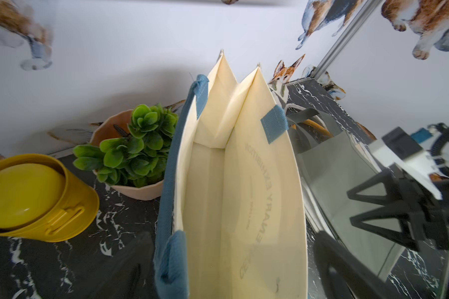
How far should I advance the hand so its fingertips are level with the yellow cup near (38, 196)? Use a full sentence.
Along the tool axis, the yellow cup near (38, 196) sits beyond the tool tip by 3.5 inches.
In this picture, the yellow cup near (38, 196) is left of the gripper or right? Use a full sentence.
Relative to the gripper, the yellow cup near (38, 196) is on the left.
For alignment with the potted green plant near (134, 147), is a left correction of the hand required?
yes
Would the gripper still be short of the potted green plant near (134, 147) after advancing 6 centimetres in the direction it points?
yes
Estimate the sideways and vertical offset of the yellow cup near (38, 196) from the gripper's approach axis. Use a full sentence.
To center the yellow cup near (38, 196) on the tool axis, the gripper moves 9.2 inches to the left and 2.1 inches down.
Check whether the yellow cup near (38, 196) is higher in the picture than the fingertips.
Yes.
